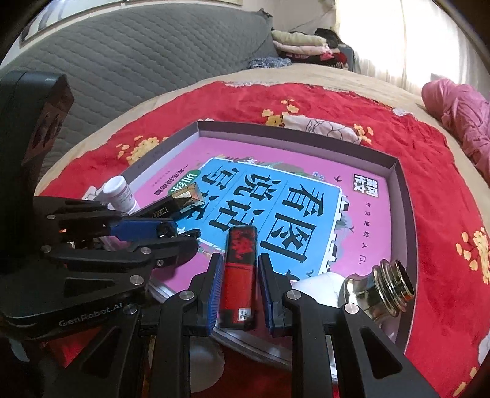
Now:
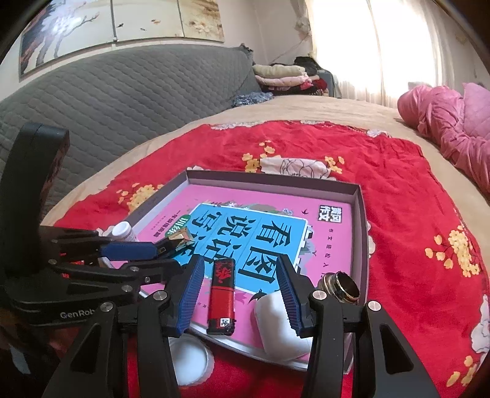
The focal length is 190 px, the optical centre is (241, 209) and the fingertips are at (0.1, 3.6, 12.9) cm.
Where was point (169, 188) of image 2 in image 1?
[176, 140]
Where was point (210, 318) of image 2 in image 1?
[224, 308]
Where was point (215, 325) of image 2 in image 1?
[231, 319]
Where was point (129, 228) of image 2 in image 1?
[123, 184]
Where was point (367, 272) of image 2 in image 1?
[418, 261]
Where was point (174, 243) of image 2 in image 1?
[179, 203]
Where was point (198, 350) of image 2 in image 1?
[207, 351]
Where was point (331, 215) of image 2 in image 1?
[367, 187]
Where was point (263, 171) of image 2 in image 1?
[288, 128]
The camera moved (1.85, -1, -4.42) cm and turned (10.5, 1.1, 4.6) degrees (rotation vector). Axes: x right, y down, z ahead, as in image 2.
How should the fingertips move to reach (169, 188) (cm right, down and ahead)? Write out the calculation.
Match in image 1: (176, 140)
Lens distortion: small
Without the rotation = (176, 140) rotated by (-10.5, -1.1, -4.6) degrees = (171, 182)
Shift in y = 182 - 188 = -6 px, too small to triangulate
Estimated depth ≈ 31.6 cm
Right of the camera ≈ -12.7 cm
Down from the camera ≈ -3.7 cm
Offset = (right, down, depth) - fingertips = (-12.7, -3.7, 31.6) - (0.1, 3.6, 12.9) = (-12.8, -7.3, 18.7) cm
Would closing now pinch that exact spot? no
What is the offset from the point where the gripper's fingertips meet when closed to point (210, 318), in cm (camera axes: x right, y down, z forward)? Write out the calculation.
Match in image 1: (224, 308)
Lens distortion: too large to triangulate
Estimated depth ≈ 13.7 cm
Right of the camera ≈ -2.6 cm
Down from the camera ≈ 9.0 cm
Offset = (right, down, depth) - fingertips = (-2.6, 9.0, 13.7) - (0.1, 3.6, 12.9) = (-2.7, 5.4, 0.8) cm
Would closing now pinch that exact spot? no
